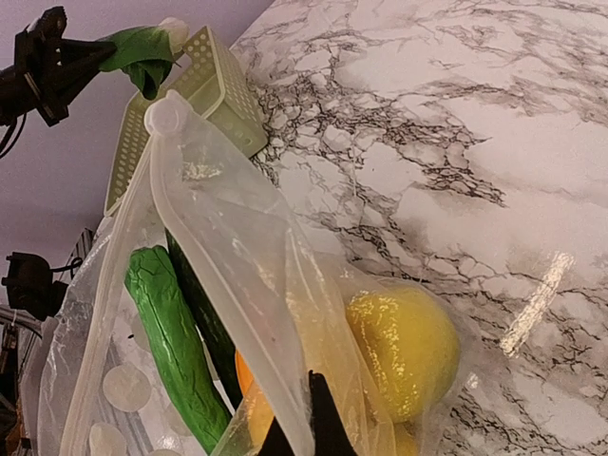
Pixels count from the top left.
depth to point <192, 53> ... 17.9 inches.
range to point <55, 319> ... 21.9 inches.
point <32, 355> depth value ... 23.7 inches.
